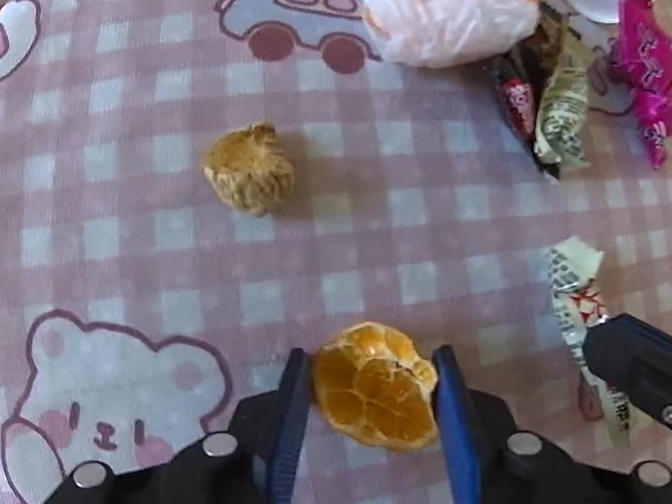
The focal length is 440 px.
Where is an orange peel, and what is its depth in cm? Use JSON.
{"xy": [374, 393], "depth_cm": 11.5}
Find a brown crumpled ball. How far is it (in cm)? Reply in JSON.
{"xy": [250, 166], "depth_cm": 11.4}
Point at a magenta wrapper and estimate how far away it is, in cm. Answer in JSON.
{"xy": [650, 73], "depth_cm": 15.0}
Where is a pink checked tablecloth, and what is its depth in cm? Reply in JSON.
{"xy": [149, 216], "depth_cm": 11.9}
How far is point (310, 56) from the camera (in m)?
0.140
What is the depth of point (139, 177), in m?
0.120
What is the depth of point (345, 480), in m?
0.121
